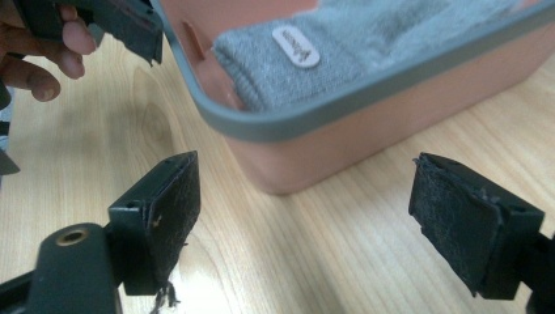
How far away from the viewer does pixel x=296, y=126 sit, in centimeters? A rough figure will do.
11

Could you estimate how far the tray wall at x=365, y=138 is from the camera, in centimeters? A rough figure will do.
17

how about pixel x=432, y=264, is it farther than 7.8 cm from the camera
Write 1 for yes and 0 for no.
1

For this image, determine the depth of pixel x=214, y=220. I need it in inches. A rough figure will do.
7

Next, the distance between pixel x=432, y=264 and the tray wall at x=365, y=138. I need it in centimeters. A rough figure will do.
8

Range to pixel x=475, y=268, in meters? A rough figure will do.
0.07

